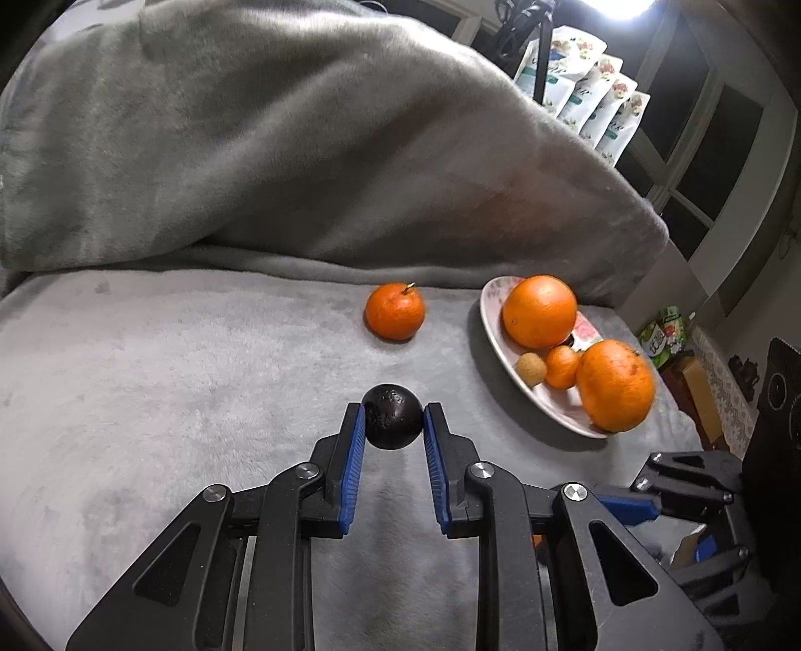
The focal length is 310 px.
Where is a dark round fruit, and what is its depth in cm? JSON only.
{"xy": [393, 412], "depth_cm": 11.5}
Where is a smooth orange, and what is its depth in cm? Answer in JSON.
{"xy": [540, 308], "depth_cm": 22.5}
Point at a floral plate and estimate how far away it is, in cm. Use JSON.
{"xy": [563, 405], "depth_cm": 23.0}
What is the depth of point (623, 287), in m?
0.416
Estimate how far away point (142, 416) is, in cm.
11.4
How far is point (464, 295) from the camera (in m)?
0.287
